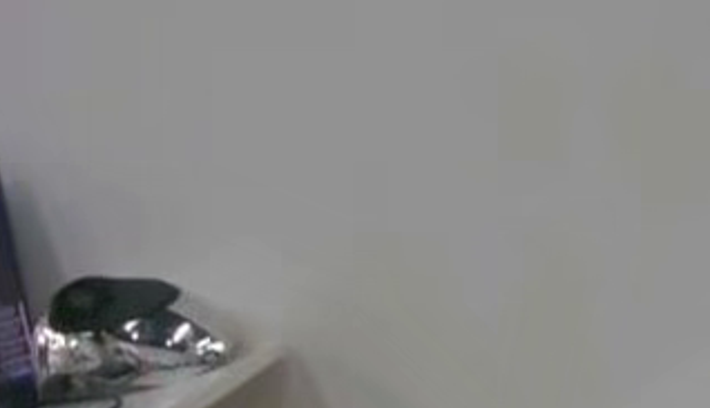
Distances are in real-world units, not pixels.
- How far is the point at (32,337) to the point at (257,103)? Round it.
- About 34 cm
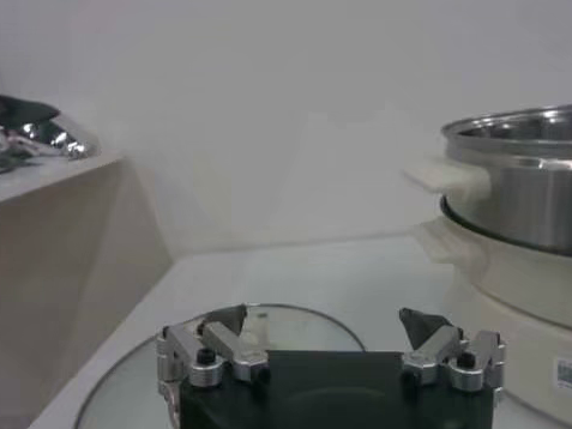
- How far is the point at (301,159) to the cover at (136,380)? Round it.
- About 42 cm
